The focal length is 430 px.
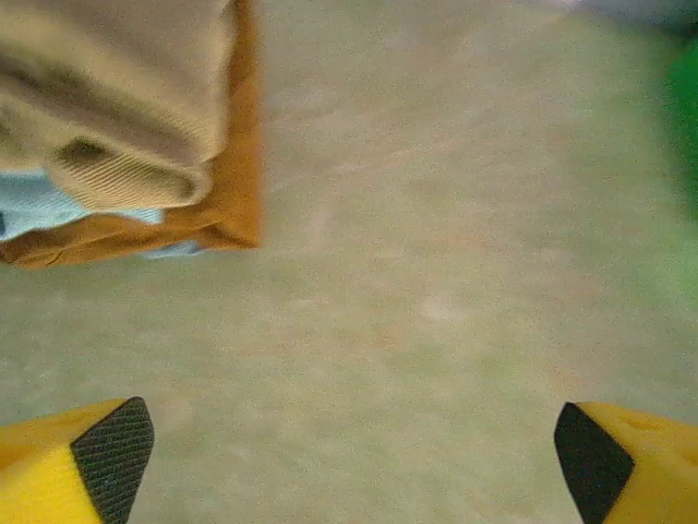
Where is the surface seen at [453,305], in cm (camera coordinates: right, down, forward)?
(7.4, 3.1, 30.6)

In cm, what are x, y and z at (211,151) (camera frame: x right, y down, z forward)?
(-5.7, -4.6, 17.7)

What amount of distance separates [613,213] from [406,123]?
0.673 ft

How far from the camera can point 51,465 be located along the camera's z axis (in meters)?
0.065

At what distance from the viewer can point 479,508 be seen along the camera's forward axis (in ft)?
0.900

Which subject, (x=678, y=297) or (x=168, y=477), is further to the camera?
(x=678, y=297)

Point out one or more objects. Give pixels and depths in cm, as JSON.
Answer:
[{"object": "brown-orange garment", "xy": [245, 131], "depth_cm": 23.9}, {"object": "light blue cloth", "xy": [44, 207], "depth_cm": 18.1}]

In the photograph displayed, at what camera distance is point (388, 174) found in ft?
1.039

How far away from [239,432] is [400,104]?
261 millimetres

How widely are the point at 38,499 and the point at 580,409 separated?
9.5 centimetres

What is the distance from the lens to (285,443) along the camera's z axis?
250 mm

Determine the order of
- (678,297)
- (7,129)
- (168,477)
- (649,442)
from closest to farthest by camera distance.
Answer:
(649,442) < (7,129) < (168,477) < (678,297)

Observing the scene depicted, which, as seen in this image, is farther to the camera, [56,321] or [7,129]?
[56,321]

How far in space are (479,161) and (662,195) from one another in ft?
0.656

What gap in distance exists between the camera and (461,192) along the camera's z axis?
13.09 inches

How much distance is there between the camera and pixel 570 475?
8.9 centimetres

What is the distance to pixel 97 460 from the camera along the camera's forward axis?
0.076 metres

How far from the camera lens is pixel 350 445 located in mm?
261
